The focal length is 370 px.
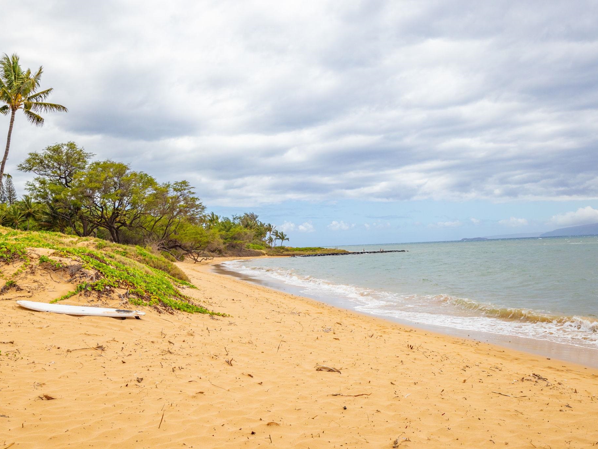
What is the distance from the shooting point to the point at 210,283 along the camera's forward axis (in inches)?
698

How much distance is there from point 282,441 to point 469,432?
2.22m

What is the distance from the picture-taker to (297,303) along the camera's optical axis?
49.4 ft

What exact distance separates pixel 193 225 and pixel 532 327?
3946 centimetres

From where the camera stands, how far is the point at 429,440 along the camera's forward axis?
406cm

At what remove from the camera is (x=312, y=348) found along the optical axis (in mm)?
7483

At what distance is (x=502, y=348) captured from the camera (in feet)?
29.9

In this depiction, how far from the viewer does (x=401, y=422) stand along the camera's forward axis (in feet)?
14.6

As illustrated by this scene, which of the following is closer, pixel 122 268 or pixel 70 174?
pixel 122 268

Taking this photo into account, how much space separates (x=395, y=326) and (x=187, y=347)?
6.96 meters

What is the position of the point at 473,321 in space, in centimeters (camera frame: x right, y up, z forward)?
(588, -328, 1256)

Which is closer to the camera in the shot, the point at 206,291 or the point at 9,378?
the point at 9,378

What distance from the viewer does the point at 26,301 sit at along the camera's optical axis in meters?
7.41

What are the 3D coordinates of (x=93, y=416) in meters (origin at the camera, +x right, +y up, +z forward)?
(-2.23, -2.09, 3.94)

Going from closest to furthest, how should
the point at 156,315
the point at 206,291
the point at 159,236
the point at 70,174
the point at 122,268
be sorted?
the point at 156,315
the point at 122,268
the point at 206,291
the point at 70,174
the point at 159,236

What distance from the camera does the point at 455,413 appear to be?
478 cm

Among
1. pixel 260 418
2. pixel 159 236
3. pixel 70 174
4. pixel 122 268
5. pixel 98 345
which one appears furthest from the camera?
pixel 159 236

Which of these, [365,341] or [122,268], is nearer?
[365,341]

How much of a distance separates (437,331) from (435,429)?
7.22 m

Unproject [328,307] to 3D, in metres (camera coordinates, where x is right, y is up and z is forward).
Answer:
(1.19, -3.36, 14.88)

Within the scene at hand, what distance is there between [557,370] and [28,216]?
4798cm

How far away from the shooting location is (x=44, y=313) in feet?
23.7

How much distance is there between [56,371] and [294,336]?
473 cm
